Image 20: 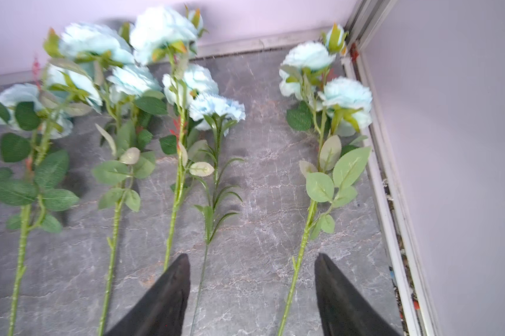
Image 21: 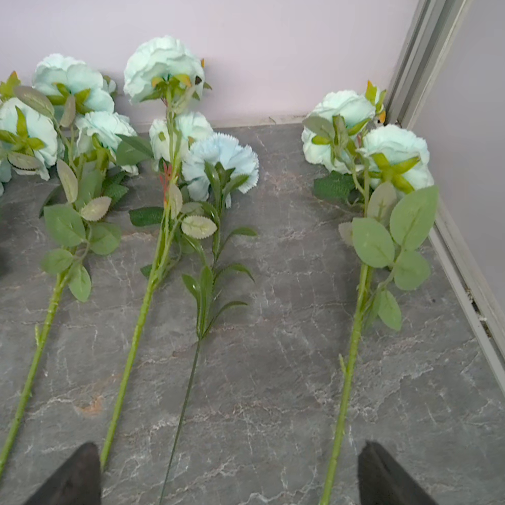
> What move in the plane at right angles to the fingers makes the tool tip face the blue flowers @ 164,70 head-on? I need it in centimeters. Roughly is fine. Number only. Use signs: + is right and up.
-6, 10
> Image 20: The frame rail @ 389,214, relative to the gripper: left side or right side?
right
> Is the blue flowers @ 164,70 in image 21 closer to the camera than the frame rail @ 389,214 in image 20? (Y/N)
N
